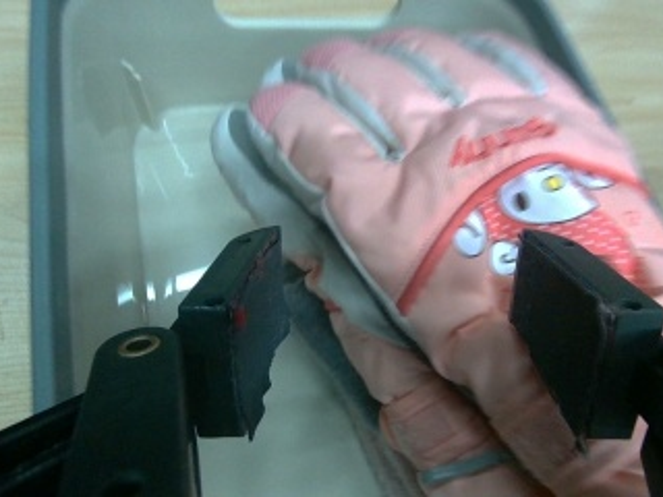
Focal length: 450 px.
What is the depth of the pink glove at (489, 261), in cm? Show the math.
Actual size ≈ 9.6 cm
Edge pixels: (347, 350), (637, 169)
Size in the image = √((637 − 347)² + (350 − 169)²) = 342 px
Depth = focal length × actual size / size in the image = 450 × 9.6 / 342 = 12.6 cm
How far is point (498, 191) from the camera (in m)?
0.119
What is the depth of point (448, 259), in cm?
11.3
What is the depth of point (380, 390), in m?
0.132
